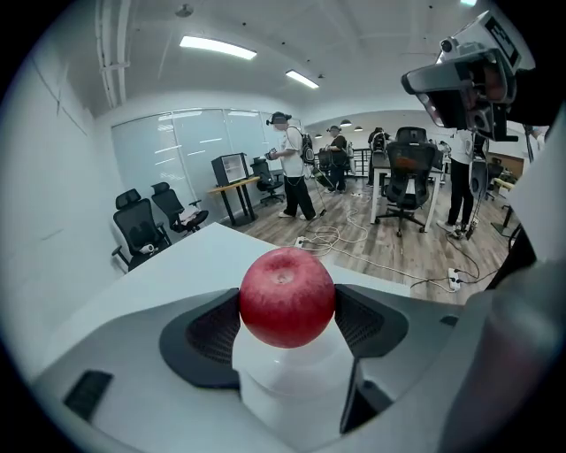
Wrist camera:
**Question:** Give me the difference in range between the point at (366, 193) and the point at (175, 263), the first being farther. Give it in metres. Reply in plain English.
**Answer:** Close to 2.35 m.

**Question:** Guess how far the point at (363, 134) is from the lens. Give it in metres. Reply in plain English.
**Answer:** Approximately 4.81 m.

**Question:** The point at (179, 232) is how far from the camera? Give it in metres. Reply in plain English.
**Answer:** The depth is 1.73 m.

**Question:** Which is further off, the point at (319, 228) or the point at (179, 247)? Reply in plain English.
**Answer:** The point at (319, 228) sits farther back.

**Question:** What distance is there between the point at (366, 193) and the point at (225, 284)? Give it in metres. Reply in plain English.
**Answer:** Close to 3.21 m.

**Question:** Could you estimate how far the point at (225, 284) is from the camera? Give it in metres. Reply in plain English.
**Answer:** Maybe 0.22 m.

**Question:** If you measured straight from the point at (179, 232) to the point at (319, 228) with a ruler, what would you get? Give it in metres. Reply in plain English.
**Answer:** About 2.06 m apart.

